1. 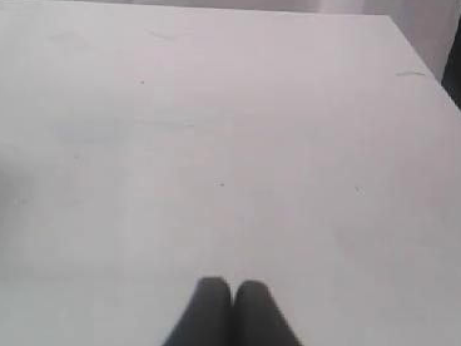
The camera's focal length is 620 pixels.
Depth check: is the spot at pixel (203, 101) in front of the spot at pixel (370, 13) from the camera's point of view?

yes

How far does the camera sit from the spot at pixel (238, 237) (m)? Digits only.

0.39

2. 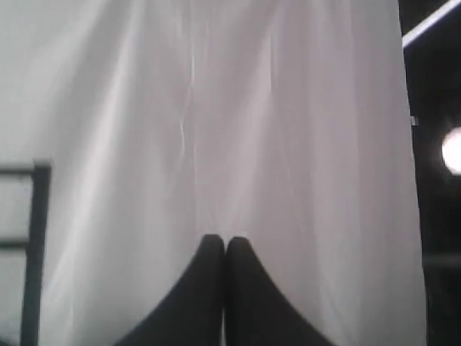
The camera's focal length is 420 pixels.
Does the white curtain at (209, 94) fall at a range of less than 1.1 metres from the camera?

yes

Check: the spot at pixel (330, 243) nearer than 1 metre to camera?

yes

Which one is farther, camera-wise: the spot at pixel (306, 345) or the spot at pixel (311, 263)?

spot at pixel (311, 263)

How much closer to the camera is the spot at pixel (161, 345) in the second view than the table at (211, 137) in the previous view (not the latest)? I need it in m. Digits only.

0.41

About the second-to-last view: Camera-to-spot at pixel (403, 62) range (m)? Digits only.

0.61

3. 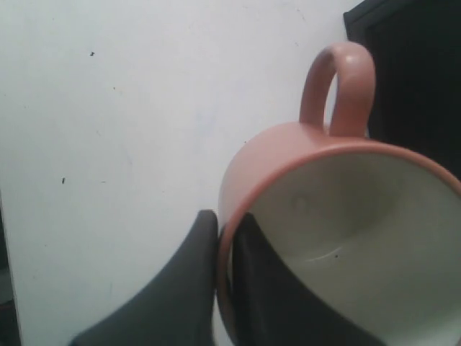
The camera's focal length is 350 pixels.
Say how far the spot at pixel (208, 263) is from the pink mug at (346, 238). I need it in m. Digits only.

0.09

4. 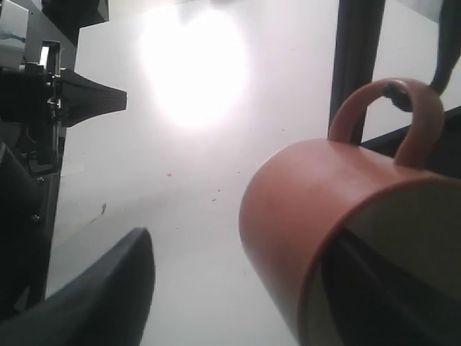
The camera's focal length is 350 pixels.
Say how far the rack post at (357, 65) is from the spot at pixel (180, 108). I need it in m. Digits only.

0.41

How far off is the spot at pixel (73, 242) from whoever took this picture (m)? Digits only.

0.40

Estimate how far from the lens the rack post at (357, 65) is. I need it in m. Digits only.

0.19

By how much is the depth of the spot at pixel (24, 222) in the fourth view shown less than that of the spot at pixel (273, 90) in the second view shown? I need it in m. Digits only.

0.22

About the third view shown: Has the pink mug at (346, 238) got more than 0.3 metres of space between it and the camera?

no

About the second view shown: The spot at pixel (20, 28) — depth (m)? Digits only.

0.58

